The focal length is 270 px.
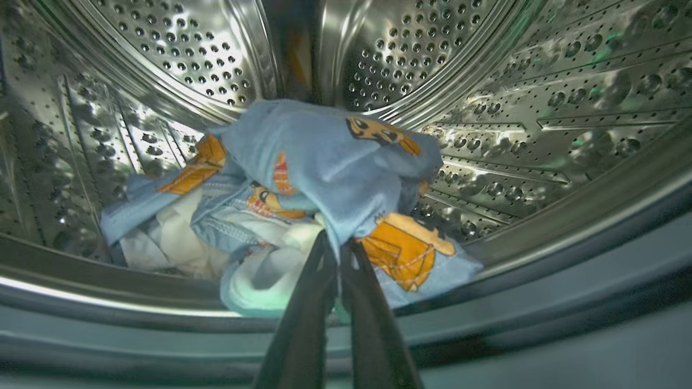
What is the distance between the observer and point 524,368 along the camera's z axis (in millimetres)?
96

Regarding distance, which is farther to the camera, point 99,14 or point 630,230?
point 99,14

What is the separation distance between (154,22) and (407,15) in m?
0.294

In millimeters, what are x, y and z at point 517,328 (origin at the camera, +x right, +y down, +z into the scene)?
(71, 59, 108)

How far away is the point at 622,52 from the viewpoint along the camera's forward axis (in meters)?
0.188

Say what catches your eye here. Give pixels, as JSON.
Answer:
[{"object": "clothes", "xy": [324, 161]}]

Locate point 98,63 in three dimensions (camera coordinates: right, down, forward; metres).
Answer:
(-0.285, -0.144, 0.298)

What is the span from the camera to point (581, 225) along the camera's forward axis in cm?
10.5

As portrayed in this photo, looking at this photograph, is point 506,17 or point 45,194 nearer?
point 45,194

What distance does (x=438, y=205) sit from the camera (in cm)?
27.9

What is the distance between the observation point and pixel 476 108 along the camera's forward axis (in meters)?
0.307

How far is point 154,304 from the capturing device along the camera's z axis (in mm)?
129

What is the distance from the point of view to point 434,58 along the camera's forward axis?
332mm

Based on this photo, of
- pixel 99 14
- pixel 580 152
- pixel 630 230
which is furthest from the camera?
pixel 99 14

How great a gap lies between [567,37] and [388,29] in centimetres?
17.9

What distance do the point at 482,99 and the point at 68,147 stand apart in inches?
16.68

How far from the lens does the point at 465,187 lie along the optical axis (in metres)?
0.270

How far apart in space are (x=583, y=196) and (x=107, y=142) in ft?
1.266
